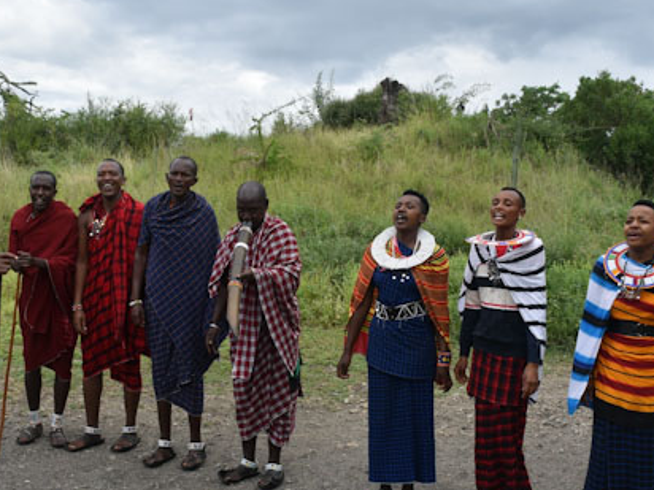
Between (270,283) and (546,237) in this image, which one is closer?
(270,283)

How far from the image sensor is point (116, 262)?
4858mm

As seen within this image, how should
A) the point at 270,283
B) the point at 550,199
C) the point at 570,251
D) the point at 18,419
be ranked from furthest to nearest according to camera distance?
1. the point at 550,199
2. the point at 570,251
3. the point at 18,419
4. the point at 270,283

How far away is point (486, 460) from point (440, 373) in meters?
0.49

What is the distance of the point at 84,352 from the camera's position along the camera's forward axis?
4941 mm

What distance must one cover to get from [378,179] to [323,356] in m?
6.55

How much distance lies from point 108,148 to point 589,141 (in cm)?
1047

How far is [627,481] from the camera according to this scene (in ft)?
11.7

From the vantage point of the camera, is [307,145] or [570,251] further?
[307,145]

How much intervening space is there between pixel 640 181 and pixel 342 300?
948 centimetres

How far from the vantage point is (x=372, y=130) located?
16490mm

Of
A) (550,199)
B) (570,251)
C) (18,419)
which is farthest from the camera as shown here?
(550,199)

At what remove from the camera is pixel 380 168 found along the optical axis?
14.2m

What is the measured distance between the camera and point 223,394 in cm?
641

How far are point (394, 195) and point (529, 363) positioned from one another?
30.8 ft

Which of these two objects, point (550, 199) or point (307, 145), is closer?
point (550, 199)

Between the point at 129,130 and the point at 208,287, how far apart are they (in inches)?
532

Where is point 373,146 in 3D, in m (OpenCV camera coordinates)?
(0.92, -1.94, 15.09)

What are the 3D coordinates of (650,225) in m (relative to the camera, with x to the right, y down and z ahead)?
(1.48, -0.09, 3.52)

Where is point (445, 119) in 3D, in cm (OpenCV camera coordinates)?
(260, -276, 1686)

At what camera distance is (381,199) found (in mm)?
12806

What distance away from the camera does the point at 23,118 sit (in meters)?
17.0

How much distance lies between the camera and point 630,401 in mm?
3513
